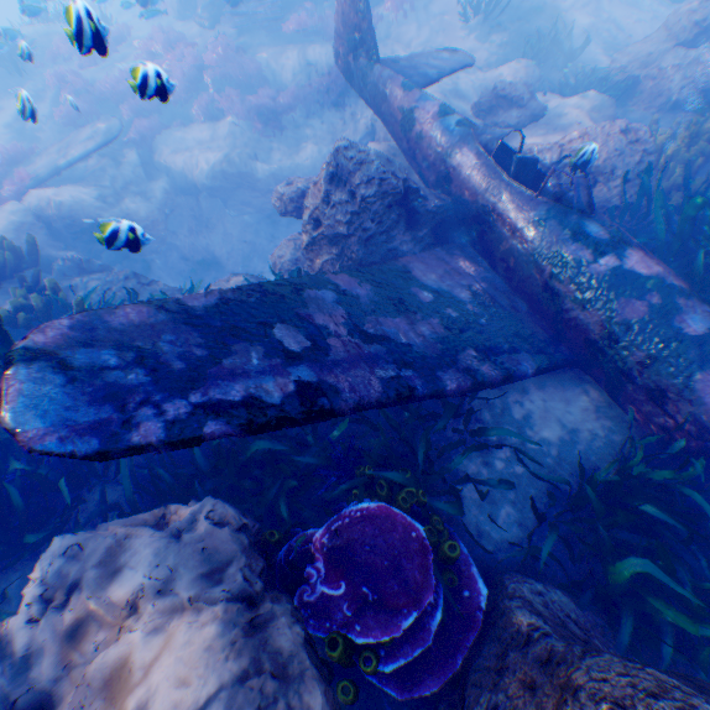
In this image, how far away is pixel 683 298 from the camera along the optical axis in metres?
4.54

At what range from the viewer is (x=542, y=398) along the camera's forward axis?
516cm

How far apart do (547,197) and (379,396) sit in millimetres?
3947

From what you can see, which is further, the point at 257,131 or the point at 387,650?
the point at 257,131

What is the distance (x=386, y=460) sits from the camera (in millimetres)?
4850

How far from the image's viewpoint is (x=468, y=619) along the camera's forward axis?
354cm

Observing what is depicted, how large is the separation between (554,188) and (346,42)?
6.60 m

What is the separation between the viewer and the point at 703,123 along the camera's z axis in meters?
9.38

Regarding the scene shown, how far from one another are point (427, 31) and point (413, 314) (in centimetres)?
1453

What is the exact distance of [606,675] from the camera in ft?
8.02

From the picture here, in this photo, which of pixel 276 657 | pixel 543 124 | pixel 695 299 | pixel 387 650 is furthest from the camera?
pixel 543 124

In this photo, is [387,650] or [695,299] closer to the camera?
[387,650]

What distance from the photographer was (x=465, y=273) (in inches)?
248

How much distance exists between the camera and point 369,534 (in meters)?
3.45

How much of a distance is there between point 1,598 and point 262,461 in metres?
3.08

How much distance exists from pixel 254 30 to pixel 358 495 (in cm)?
1981

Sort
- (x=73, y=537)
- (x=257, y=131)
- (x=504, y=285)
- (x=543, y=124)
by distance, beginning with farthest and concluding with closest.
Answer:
(x=257, y=131), (x=543, y=124), (x=504, y=285), (x=73, y=537)

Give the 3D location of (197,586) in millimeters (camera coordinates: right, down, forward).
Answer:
(-1163, 1715, 2892)

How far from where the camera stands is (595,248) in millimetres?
5056

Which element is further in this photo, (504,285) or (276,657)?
(504,285)

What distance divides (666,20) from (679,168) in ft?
20.9

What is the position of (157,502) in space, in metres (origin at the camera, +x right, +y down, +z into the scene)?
(-2.45, 1.84, 4.88)

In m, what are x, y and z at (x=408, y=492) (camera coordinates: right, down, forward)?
(0.58, 1.48, 4.22)
